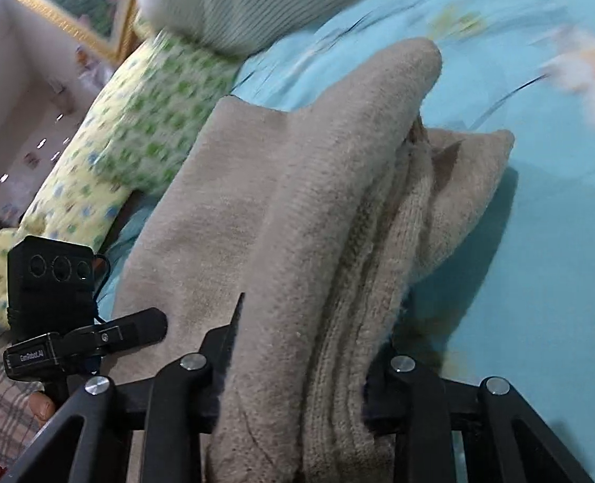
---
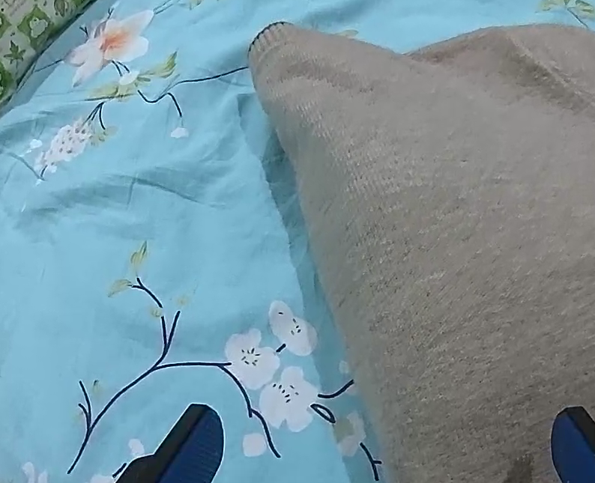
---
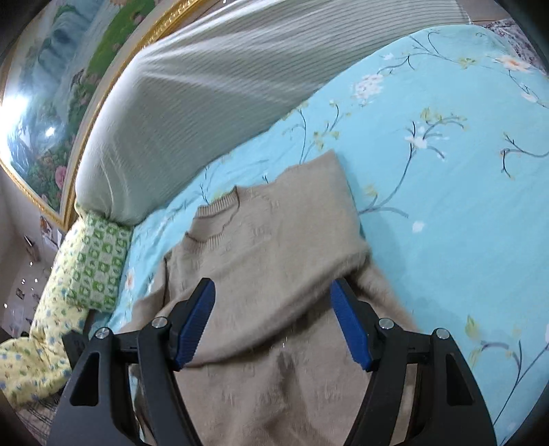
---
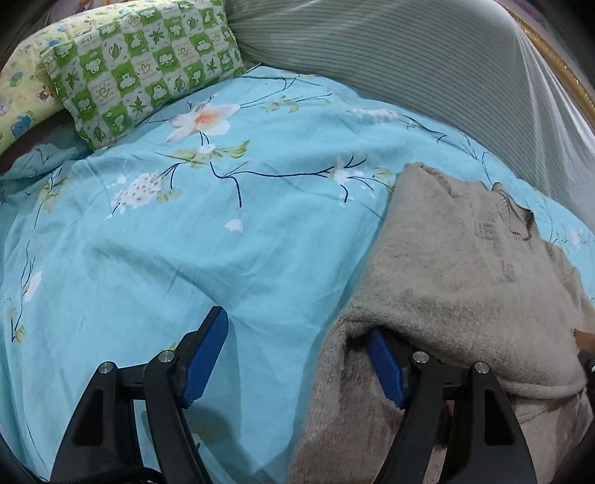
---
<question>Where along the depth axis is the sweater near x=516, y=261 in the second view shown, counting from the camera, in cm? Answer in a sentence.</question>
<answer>Looking through the camera, the sweater near x=516, y=261 in the second view shown is about 15.9 cm away.</answer>
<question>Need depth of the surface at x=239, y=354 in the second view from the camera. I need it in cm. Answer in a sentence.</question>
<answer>In camera coordinates, the surface at x=239, y=354 in the second view has a depth of 22.5 cm.</answer>
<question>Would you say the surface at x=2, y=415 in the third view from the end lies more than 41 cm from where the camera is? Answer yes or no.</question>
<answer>No</answer>
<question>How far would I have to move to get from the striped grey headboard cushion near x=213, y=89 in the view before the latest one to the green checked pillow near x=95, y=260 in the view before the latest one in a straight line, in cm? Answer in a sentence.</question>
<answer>In the real scene, the striped grey headboard cushion near x=213, y=89 in the view before the latest one and the green checked pillow near x=95, y=260 in the view before the latest one are separated by 70.1 cm, point to point.</answer>
